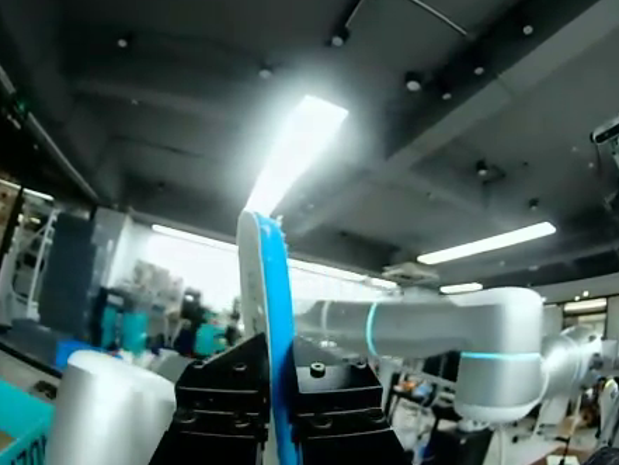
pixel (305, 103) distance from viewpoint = 58.0in
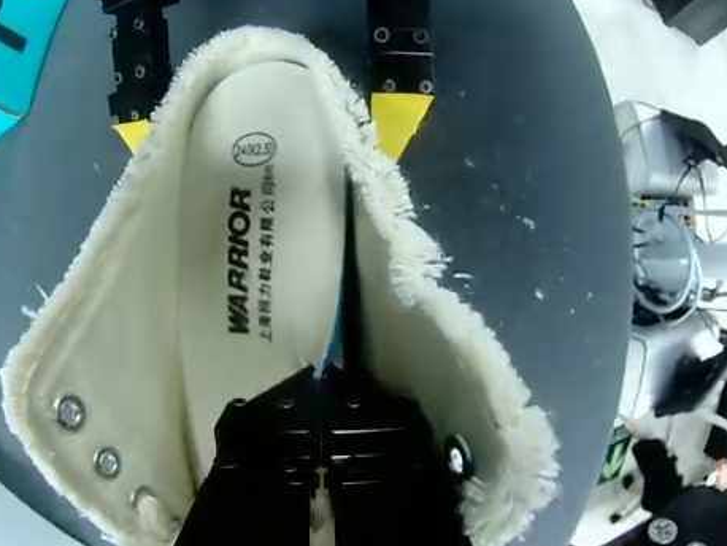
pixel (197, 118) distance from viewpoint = 3.8in
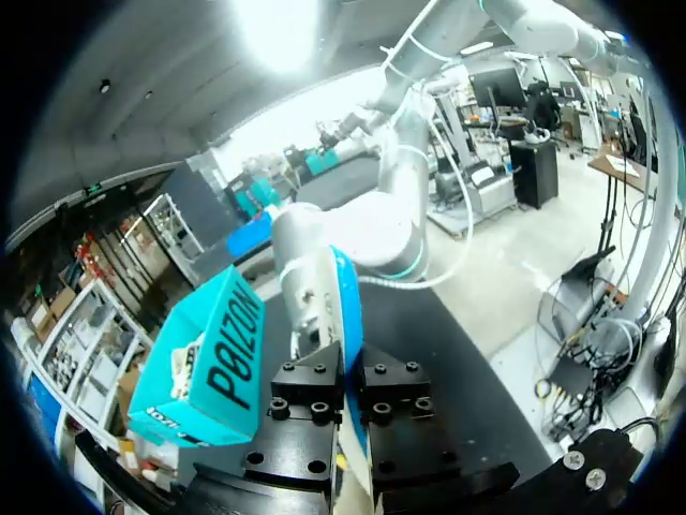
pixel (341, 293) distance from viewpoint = 4.3in
